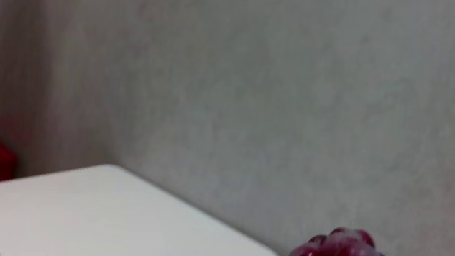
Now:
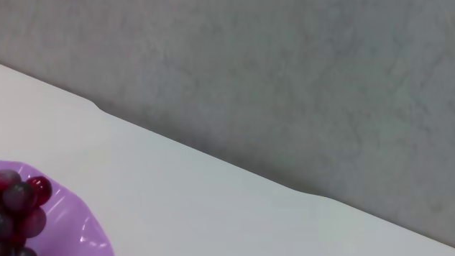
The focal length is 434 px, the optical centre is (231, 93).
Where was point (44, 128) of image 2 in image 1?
out of view
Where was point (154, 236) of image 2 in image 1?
out of view
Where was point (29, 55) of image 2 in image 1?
[197, 199]
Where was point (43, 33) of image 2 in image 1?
[211, 179]
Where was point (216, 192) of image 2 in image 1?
out of view
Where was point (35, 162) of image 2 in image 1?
out of view
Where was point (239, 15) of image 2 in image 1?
[442, 188]
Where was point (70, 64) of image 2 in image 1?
[238, 214]
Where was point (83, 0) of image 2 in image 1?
[252, 151]
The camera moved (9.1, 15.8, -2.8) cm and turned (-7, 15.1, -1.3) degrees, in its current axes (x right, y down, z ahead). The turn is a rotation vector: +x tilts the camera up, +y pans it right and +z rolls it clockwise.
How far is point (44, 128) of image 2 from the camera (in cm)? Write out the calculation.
Match in image 1: out of view, so can't triangulate
Depth by eye: about 56.3 cm
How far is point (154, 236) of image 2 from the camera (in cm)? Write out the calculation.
Match in image 1: out of view, so can't triangulate
Depth by eye: about 38.7 cm
